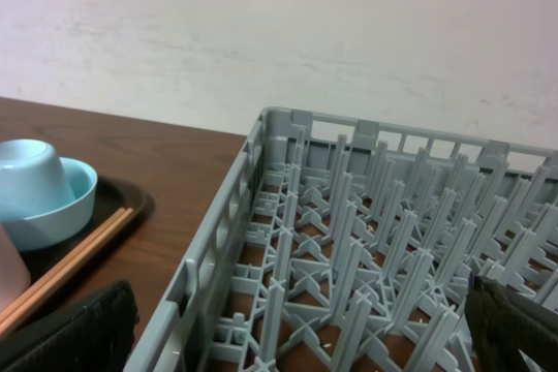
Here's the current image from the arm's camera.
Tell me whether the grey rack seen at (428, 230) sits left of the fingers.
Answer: no
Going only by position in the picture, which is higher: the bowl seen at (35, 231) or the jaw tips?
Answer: the bowl seen at (35, 231)
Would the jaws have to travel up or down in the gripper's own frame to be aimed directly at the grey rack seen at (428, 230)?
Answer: down
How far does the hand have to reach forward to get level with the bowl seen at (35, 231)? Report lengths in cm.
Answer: 17.8 centimeters
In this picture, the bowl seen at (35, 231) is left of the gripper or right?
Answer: left
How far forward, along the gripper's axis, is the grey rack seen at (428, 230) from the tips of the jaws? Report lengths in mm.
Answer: 245 millimeters
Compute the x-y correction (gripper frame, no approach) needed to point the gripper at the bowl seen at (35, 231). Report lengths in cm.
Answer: 23.1 centimeters to the left, 9.0 centimeters down
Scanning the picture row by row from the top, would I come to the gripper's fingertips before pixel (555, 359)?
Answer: yes
